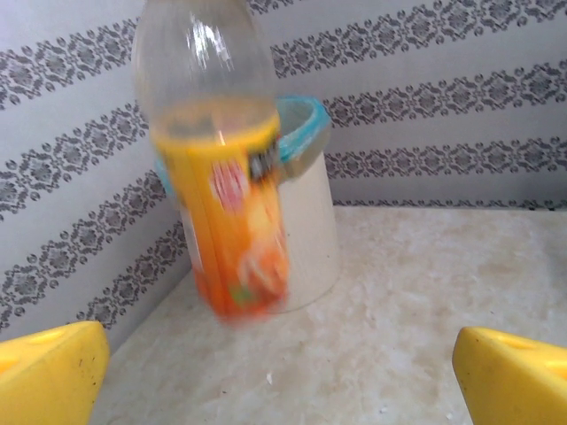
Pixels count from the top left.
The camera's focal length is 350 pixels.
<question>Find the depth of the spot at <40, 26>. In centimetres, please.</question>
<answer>55</answer>
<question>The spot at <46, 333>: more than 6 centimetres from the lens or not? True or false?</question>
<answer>true</answer>
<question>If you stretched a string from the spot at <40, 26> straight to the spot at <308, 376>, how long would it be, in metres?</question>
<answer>0.68</answer>
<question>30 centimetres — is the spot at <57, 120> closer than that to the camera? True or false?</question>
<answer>false</answer>
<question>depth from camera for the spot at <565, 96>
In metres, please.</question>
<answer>0.57</answer>
